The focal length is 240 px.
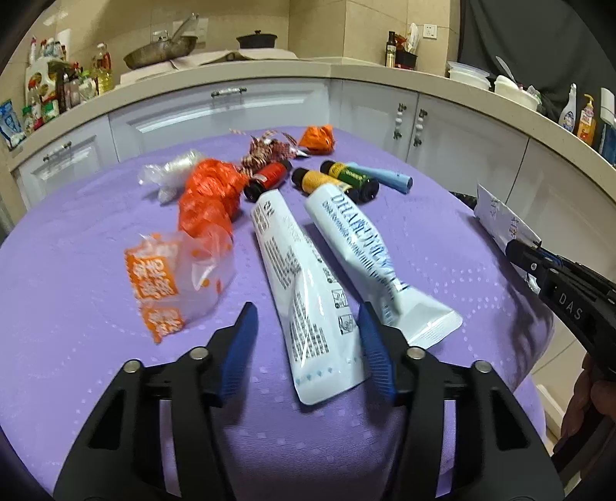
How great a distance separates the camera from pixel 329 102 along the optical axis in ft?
2.78

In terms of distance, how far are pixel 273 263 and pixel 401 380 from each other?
0.09 meters

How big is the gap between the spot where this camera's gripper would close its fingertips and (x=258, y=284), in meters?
0.04

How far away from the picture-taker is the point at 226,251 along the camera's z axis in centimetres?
14.2

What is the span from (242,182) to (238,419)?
6.13 inches

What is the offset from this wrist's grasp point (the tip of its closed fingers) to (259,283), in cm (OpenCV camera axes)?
(-3.1, -1.4, 1.5)

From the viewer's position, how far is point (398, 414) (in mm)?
87

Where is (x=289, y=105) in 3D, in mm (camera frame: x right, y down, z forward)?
(-76, -536, 768)

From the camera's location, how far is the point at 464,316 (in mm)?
129

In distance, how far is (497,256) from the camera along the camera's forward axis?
172 millimetres

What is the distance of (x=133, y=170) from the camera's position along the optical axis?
0.984 ft

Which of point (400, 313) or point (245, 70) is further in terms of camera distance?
point (245, 70)

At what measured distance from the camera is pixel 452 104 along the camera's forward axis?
466mm

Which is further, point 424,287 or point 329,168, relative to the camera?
point 329,168

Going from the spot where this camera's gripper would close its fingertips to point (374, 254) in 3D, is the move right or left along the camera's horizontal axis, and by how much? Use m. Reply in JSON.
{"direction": "right", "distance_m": 0.034}

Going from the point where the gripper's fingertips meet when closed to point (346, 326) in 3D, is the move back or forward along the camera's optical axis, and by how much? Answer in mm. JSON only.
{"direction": "back", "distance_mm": 23}

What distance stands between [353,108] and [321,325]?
0.88 metres

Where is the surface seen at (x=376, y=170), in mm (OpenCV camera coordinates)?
(75, -89, 251)

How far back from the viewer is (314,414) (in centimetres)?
8.8

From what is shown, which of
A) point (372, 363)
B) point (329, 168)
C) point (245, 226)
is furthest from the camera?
point (329, 168)

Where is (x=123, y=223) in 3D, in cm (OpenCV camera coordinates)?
(-19.1, -2.6, 18.8)

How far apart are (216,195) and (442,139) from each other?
64.6 centimetres

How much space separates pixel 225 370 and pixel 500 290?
19.6cm

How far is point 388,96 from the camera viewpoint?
621 millimetres

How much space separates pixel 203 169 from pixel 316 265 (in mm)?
132

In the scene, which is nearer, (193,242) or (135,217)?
(193,242)

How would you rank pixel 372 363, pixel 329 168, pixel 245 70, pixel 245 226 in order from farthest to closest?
1. pixel 245 70
2. pixel 329 168
3. pixel 245 226
4. pixel 372 363
